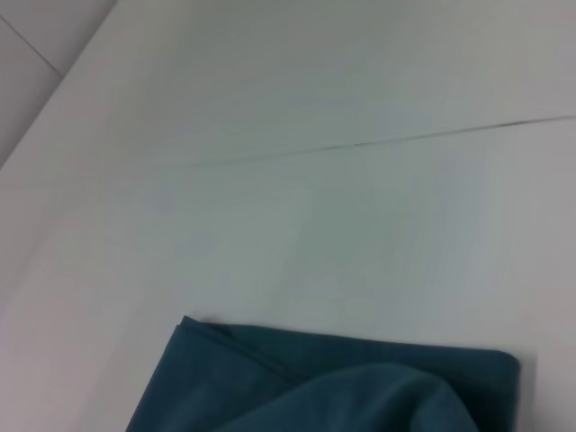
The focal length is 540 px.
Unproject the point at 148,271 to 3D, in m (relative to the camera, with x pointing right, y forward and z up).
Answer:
(-0.125, 0.468, -0.046)

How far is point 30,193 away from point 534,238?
603mm

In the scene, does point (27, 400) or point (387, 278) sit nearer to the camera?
point (387, 278)

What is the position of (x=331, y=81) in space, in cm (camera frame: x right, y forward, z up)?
(3.4, 49.6, 12.4)

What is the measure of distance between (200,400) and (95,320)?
158 millimetres

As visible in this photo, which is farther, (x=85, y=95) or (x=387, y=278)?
(x=85, y=95)

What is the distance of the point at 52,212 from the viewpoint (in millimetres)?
625

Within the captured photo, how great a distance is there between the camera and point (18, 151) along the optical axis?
793mm

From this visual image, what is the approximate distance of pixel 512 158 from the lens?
0.345 m

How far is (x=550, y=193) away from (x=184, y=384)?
10.19 inches

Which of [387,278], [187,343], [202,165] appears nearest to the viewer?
[387,278]

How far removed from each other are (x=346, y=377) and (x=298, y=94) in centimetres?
29.6

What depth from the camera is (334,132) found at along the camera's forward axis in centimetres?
45.0

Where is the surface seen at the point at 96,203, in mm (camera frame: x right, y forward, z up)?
(-210, 586, 15)

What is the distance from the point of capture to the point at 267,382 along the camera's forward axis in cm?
33.6

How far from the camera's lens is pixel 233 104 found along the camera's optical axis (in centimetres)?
56.1

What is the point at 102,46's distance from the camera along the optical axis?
878 mm

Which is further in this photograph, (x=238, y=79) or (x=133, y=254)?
(x=238, y=79)

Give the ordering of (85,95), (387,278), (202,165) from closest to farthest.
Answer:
1. (387,278)
2. (202,165)
3. (85,95)

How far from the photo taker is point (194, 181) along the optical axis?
0.514m

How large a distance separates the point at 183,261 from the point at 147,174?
0.505ft

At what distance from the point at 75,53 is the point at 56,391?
658mm

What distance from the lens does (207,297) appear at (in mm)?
411
